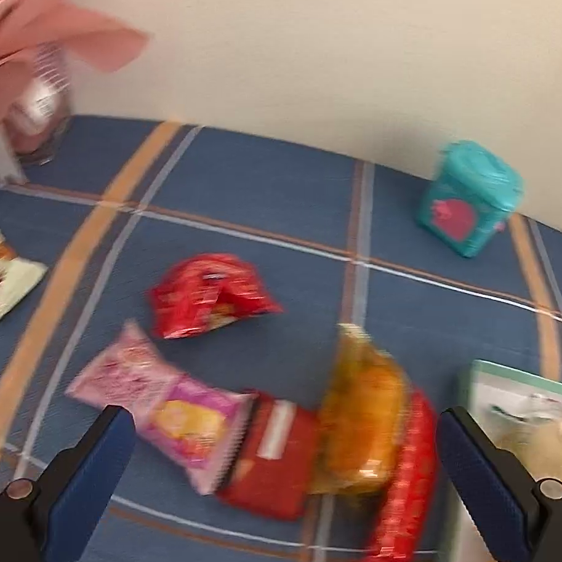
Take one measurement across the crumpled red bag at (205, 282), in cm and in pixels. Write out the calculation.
True size ≈ 5.2 cm
Edge pixels: (197, 255), (219, 327)
Apparent size = √((219 - 197)² + (327 - 255)²) = 75 px
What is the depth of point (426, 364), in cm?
27.2
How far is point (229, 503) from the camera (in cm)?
19.5
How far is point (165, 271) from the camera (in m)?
0.283
